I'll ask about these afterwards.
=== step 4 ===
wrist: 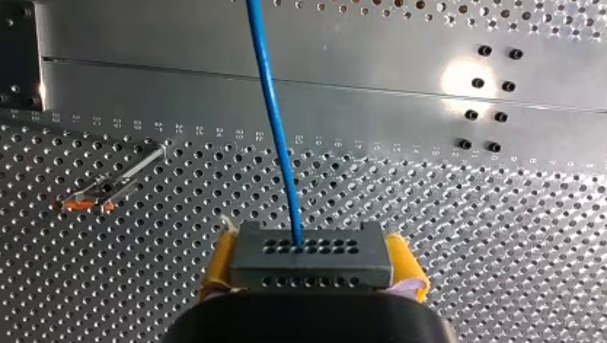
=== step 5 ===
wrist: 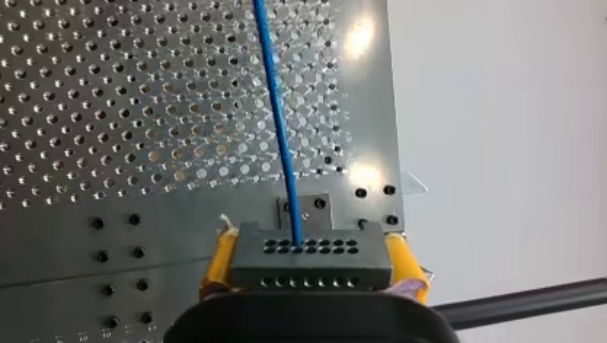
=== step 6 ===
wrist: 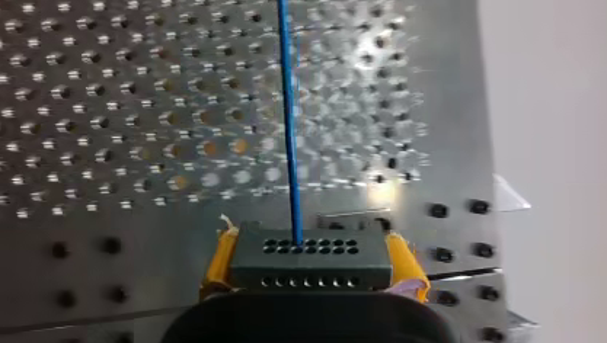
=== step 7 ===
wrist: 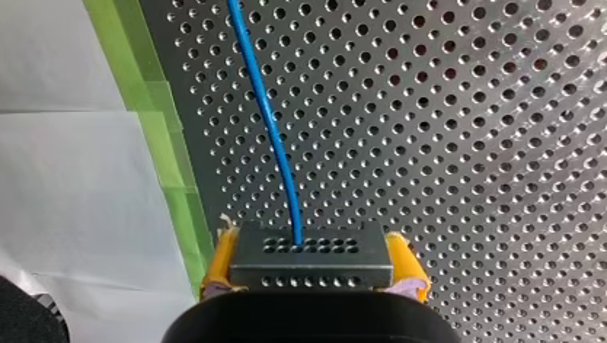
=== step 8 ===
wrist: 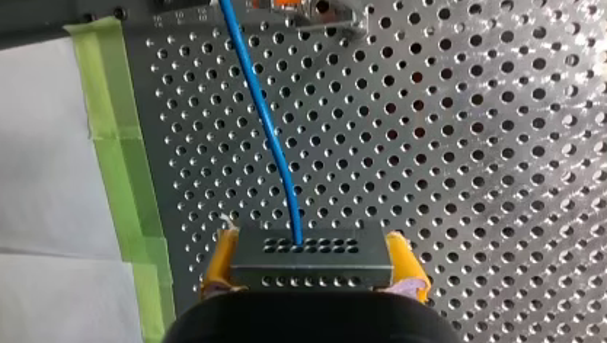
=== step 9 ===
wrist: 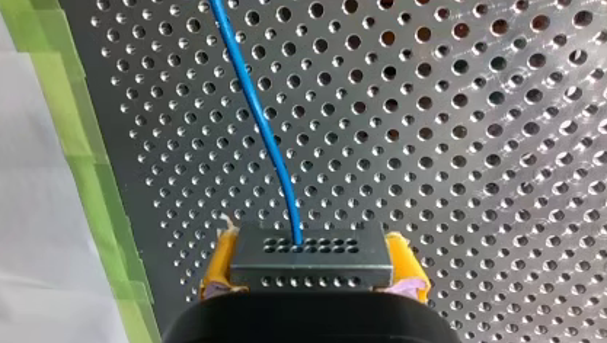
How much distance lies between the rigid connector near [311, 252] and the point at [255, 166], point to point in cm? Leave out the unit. 20.5
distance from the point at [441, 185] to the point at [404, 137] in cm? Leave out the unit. 4.3
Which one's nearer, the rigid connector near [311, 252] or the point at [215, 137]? rigid connector near [311, 252]
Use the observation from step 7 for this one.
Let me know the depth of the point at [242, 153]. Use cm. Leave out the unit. 40.5
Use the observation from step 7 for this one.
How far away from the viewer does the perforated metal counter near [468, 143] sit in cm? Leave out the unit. 35.0
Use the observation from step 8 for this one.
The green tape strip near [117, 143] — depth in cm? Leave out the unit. 39.6
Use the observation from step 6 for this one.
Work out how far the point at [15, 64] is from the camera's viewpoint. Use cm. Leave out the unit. 26.1
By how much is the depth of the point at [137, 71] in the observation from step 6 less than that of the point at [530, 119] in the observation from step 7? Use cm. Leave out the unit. 6.0
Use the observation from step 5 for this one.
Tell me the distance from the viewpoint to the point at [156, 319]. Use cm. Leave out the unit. 40.0
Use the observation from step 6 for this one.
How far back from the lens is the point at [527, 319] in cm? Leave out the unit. 33.9
